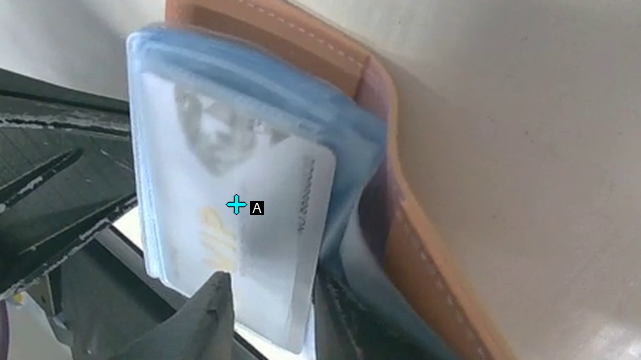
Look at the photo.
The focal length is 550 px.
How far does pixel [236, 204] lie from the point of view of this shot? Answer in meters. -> 0.145 metres
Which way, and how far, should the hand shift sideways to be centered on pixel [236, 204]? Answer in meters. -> 0.010 metres to the left
